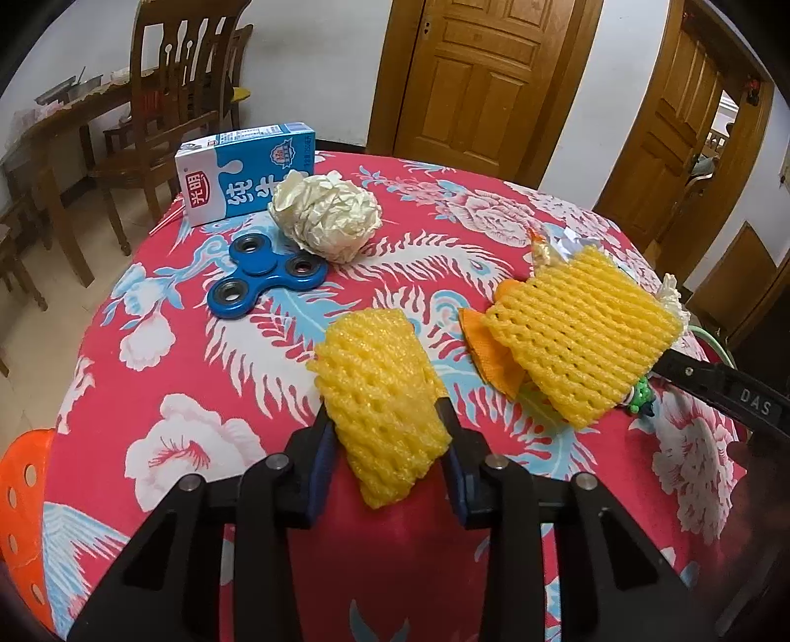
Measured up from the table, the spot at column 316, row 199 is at 48 mm.
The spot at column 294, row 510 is 50 mm above the table.
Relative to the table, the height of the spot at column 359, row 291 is 0 mm.
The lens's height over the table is 125 mm.
